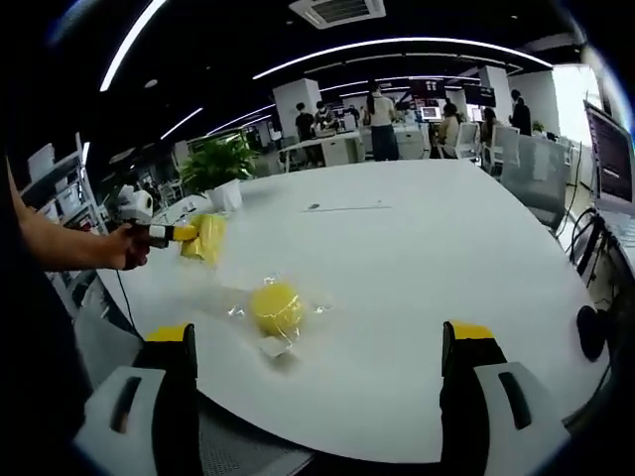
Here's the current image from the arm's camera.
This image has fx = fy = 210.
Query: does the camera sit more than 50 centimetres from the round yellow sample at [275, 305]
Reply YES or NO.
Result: NO.
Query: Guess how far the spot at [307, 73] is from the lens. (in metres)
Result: 4.512 metres.
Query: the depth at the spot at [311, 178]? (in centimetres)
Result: 109.4 centimetres.
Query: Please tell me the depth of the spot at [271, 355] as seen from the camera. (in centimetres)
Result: 23.9 centimetres.
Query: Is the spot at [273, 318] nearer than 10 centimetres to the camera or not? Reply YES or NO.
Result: NO.
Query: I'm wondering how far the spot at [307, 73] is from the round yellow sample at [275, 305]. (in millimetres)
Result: 6203 millimetres.
